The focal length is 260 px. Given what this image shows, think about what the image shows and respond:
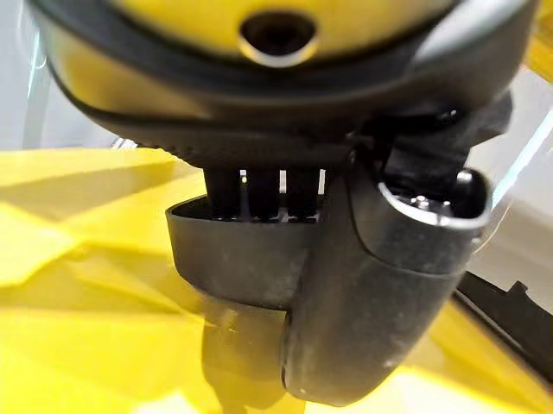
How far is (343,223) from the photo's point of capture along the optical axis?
6.6cm

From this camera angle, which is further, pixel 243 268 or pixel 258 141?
pixel 243 268

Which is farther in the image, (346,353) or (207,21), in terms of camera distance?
(346,353)

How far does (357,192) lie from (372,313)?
32 millimetres

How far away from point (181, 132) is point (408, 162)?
0.053m

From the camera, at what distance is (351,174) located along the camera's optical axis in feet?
0.206

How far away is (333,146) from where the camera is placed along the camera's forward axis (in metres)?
0.064

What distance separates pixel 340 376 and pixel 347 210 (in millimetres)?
55

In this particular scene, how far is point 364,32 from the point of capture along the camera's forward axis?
4.5 centimetres

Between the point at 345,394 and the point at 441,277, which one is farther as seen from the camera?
the point at 345,394

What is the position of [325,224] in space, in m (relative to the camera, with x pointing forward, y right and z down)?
(0.073, 0.011, 0.001)

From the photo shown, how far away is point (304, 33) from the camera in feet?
0.151

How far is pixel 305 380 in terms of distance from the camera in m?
0.088

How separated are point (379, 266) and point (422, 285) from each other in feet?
0.037

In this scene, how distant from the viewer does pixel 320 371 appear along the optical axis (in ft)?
0.276

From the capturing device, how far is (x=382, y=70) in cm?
4.9

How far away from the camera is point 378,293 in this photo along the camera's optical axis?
66mm

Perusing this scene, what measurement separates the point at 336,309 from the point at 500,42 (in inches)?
2.63

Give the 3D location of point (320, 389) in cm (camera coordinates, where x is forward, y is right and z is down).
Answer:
(8.8, 1.1, 5.5)

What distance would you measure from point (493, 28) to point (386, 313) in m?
0.062

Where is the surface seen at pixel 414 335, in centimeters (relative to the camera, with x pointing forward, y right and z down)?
(7.1, 3.4, 3.1)
